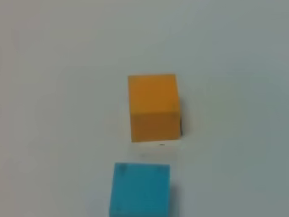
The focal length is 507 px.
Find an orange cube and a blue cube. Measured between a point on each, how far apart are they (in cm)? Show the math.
Orange cube: at (153, 105), depth ≈ 40.5 cm
Blue cube: at (140, 198), depth ≈ 35.7 cm
Difference across the image ≈ 6.7 cm
Depth difference = 40.5 - 35.7 = 4.8 cm
Straight-line distance = √(difference across the image² + depth difference²) = √(6.7² + 4.8²) = 8.2 cm
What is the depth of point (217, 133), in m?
0.442
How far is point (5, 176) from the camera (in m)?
0.399
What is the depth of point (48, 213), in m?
0.383
